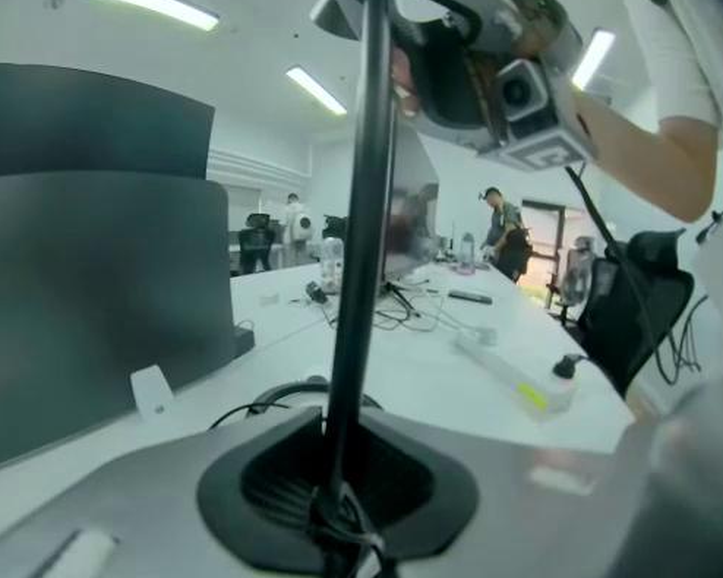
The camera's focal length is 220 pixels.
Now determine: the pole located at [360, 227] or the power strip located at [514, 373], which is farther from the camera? The power strip
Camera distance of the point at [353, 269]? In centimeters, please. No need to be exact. 7cm
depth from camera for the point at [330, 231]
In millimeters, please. 2252mm
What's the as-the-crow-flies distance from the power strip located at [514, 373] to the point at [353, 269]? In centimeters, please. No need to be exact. 36cm
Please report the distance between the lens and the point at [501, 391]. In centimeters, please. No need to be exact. 29cm
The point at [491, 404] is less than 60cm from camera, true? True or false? True
